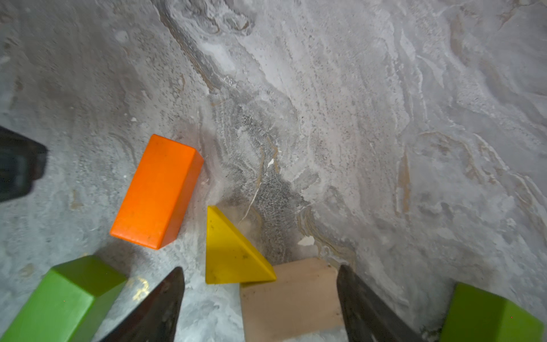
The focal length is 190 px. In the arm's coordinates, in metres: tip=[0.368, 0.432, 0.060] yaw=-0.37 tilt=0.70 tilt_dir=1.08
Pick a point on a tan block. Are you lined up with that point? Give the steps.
Tan block: pixel (292, 299)
Spot straight below the gripper: (260, 269)
Error right in the picture ~ 0.018 m
Error up in the picture ~ -0.014 m
Picture right, in the arm's axes = (cos(yaw), sin(yaw)) = (cos(-0.37), sin(-0.37)) = (0.932, -0.362)
Picture up, in the arm's axes = (-sin(yaw), cos(yaw)) = (0.362, 0.932)
Move = error right * picture right + error up * picture up = 0.018 * (0.932, -0.362) + (-0.014) * (0.362, 0.932) = (0.012, -0.020) m
New position = tip + move = (0.368, 0.432) + (0.012, -0.020) = (0.380, 0.412) m
Distance to move = sqrt(0.012**2 + (-0.020)**2) = 0.023 m
Lined up (within 0.02 m)? 0.023 >= 0.02, so no
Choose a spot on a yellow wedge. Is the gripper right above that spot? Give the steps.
Yellow wedge: pixel (230, 252)
Spot straight below the gripper: (260, 269)
Error right in the picture ~ -0.018 m
Error up in the picture ~ 0.009 m
Picture right, in the arm's axes = (cos(yaw), sin(yaw)) = (cos(-0.37), sin(-0.37)) = (0.932, -0.362)
Picture up, in the arm's axes = (-sin(yaw), cos(yaw)) = (0.362, 0.932)
Move = error right * picture right + error up * picture up = -0.018 * (0.932, -0.362) + 0.009 * (0.362, 0.932) = (-0.014, 0.015) m
New position = tip + move = (0.368, 0.432) + (-0.014, 0.015) = (0.354, 0.447) m
Distance to move = sqrt((-0.014)**2 + 0.015**2) = 0.021 m
Lined up (within 0.02 m)? 0.021 >= 0.02, so no
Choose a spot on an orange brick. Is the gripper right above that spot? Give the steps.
Orange brick: pixel (156, 189)
Spot straight below the gripper: (260, 269)
Error right in the picture ~ -0.062 m
Error up in the picture ~ 0.041 m
Picture right, in the arm's axes = (cos(yaw), sin(yaw)) = (cos(-0.37), sin(-0.37)) = (0.932, -0.362)
Picture up, in the arm's axes = (-sin(yaw), cos(yaw)) = (0.362, 0.932)
Move = error right * picture right + error up * picture up = -0.062 * (0.932, -0.362) + 0.041 * (0.362, 0.932) = (-0.043, 0.061) m
New position = tip + move = (0.368, 0.432) + (-0.043, 0.061) = (0.325, 0.493) m
Distance to move = sqrt((-0.043)**2 + 0.061**2) = 0.075 m
Lined up (within 0.02 m)? 0.075 >= 0.02, so no
